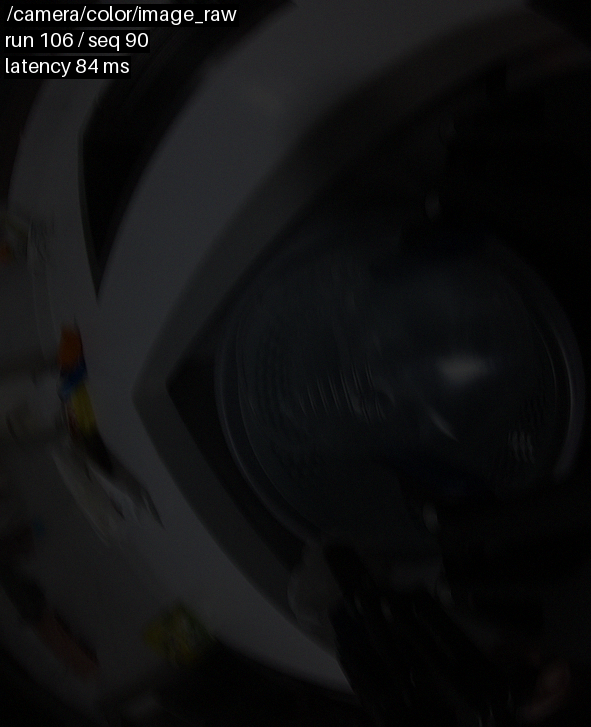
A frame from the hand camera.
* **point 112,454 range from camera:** 11 in
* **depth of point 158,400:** 8 in
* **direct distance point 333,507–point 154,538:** 11 in
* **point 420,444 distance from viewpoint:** 4 in
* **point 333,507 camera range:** 10 in
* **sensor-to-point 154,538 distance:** 11 in
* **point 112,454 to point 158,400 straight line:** 6 in
